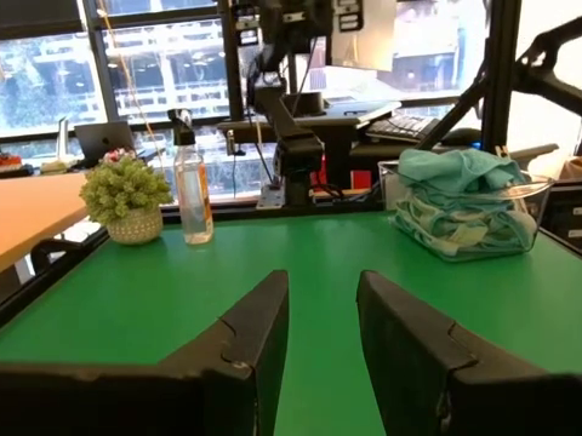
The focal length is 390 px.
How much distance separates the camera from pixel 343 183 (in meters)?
1.115

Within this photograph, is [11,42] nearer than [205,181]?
No

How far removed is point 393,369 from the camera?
3.05 inches

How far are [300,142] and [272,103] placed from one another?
0.590 feet

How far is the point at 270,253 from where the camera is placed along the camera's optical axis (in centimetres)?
60.2

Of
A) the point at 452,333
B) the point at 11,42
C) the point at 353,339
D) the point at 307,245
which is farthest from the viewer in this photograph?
the point at 11,42

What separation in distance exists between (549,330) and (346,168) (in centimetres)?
76.0

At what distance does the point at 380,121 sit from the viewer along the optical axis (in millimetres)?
1219

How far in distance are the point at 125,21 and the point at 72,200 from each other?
294.7 centimetres

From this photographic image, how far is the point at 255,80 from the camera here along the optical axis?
87.9 centimetres

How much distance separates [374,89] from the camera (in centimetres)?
330.5

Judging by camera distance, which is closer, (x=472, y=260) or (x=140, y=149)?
(x=472, y=260)

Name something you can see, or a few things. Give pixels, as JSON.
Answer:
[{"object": "clear plastic tub", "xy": [467, 199]}]

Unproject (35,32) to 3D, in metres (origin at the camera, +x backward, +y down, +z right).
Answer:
(-3.204, -1.566, -2.146)

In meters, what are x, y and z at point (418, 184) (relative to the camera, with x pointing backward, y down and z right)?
(-0.569, -0.048, 0.183)

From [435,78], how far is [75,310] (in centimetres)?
346.3

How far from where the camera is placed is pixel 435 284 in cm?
48.2

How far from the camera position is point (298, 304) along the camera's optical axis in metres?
0.458
